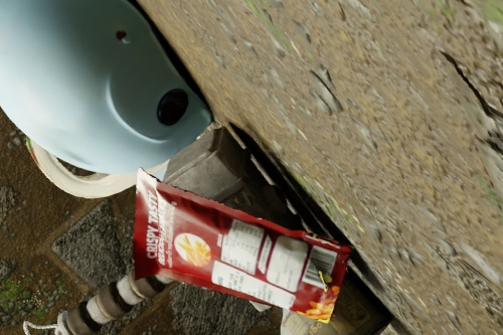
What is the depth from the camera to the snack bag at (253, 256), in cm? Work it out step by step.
Edges: (134, 222), (340, 291)
Real span parallel to the image plane ≈ 20.3 cm
Span in the image = √((340 − 134)² + (291 − 222)²) = 217 px
Focal length ≈ 920 px
Distance = focal length × real span / span in the image = 920 × 20.3 / 217 = 86.1 cm
